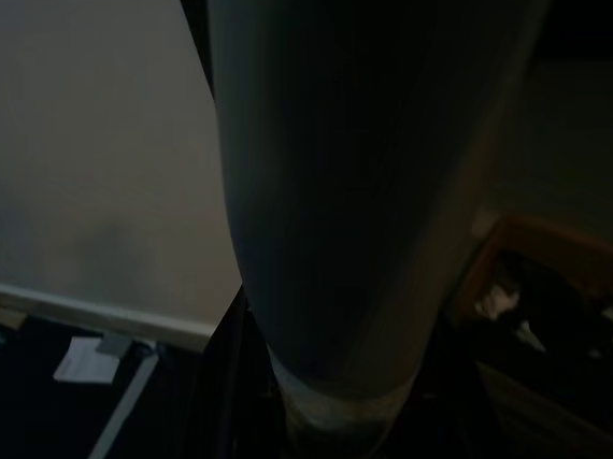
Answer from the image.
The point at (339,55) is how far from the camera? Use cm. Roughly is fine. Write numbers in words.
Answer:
Five centimetres
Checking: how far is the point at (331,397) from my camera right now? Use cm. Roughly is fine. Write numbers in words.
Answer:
Six centimetres
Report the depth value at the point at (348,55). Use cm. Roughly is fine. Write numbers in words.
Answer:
Five centimetres
